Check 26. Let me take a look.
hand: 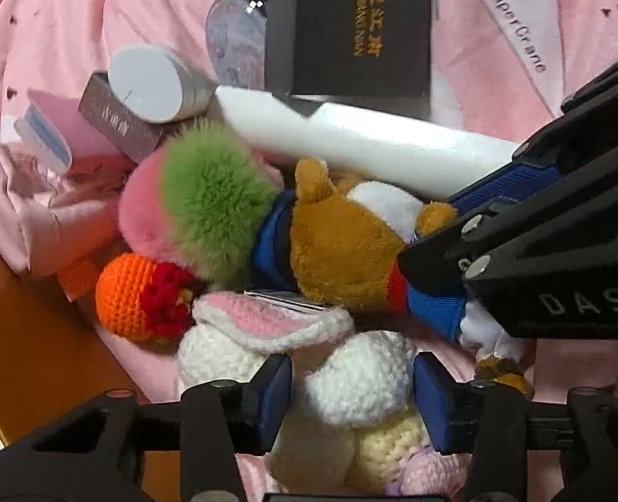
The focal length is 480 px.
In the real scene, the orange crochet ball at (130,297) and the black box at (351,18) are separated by 159 mm, point to point.
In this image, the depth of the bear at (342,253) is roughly 182 mm.
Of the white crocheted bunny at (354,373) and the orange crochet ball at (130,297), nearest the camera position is the white crocheted bunny.
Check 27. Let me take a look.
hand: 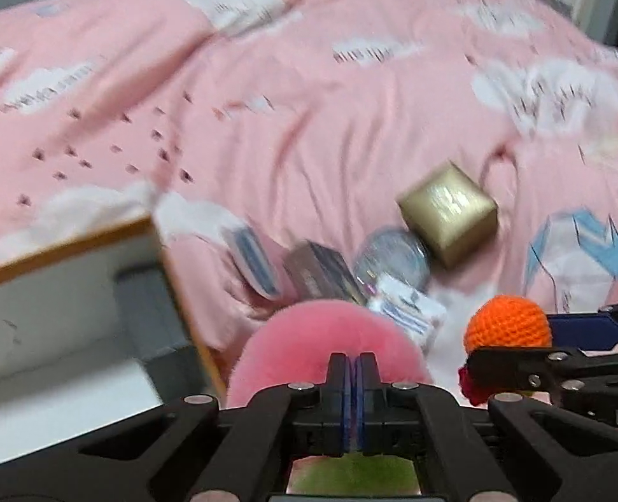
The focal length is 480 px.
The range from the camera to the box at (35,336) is 312 mm.
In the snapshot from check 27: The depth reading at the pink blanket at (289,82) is 648 mm.
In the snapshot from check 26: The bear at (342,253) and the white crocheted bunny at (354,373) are 52 mm apart.
